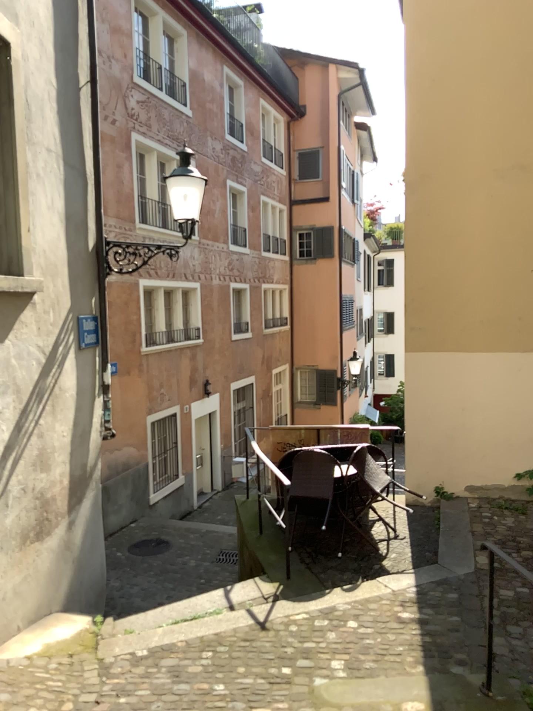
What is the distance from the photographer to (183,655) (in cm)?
374

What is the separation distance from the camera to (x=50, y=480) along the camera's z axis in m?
4.93

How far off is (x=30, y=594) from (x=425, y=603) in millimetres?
3013

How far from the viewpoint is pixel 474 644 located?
12.2 feet

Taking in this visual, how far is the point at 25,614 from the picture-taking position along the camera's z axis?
14.3 feet

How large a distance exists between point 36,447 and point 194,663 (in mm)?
2036

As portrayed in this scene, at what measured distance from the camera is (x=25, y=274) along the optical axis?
14.1 ft

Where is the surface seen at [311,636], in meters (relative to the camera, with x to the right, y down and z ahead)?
(0.30, 1.96, 4.06)

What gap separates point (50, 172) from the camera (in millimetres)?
4762

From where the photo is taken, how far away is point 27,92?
4.28 meters

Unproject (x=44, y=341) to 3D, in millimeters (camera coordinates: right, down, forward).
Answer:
(-1790, -94, 4680)

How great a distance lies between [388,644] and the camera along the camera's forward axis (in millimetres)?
3795

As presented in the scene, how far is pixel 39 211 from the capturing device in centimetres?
451

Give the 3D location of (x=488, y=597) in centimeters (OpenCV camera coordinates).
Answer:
(120, 132, 317)
